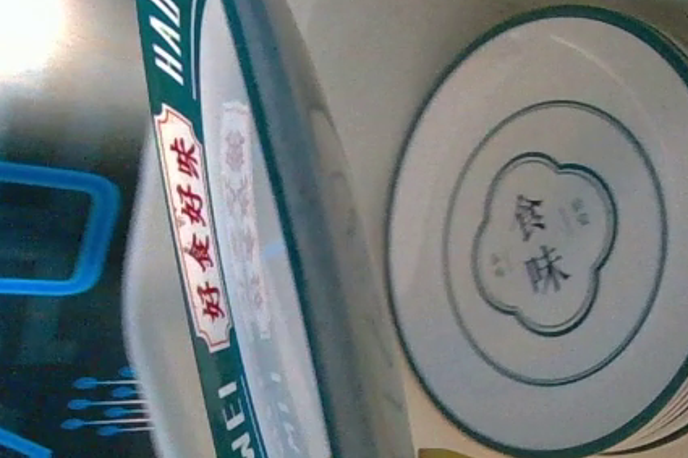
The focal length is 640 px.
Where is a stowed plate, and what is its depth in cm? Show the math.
Pixel: (562, 217)
Edge pixels: (561, 8), (561, 457)
Size in pixels = 457 - 8 = 449 px
Physical size ≈ 17.2 cm
Distance = focal length × physical size / size in pixels = 640 × 17.2 / 449 = 24.5 cm
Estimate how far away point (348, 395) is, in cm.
6.0
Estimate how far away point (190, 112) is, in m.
0.168
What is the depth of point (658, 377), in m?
0.212
